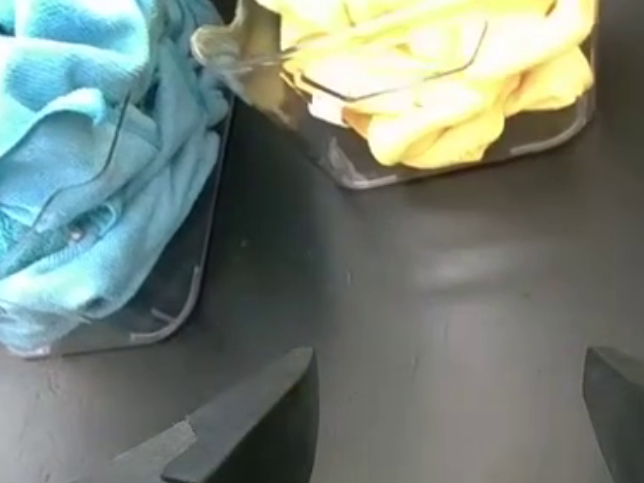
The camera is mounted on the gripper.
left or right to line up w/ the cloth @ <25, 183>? Left, judging by the image.
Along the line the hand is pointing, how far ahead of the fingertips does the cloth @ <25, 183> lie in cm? Something like 13.5 cm.
